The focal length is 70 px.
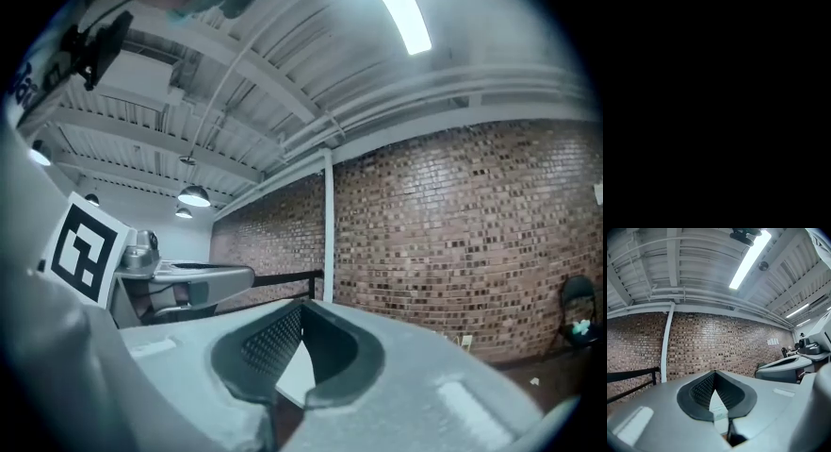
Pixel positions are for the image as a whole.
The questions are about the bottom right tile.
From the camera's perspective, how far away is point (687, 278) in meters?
1.20

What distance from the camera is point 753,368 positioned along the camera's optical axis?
1.87 metres

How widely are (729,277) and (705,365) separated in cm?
231.8

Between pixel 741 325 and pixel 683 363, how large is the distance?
203.3 centimetres

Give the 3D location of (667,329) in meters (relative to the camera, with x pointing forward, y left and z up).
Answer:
(1.199, 1.117, 0.219)

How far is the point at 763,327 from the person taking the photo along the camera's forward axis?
2.67 metres

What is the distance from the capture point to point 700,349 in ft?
4.89

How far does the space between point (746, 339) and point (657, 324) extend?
259.0cm

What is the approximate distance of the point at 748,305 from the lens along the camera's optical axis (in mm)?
2037

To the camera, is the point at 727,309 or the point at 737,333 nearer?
the point at 737,333

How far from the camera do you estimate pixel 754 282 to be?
125.1 cm

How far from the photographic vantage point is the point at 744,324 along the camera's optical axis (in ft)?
7.36

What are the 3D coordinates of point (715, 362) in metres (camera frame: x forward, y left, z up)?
(1.533, 0.086, -0.540)

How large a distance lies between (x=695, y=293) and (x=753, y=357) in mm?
2714

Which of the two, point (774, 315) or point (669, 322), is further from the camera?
point (774, 315)

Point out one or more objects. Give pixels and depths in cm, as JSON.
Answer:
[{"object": "brick wall", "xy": [719, 342], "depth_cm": 171.4}]

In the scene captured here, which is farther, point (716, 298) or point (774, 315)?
point (774, 315)

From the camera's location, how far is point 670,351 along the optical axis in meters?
1.25
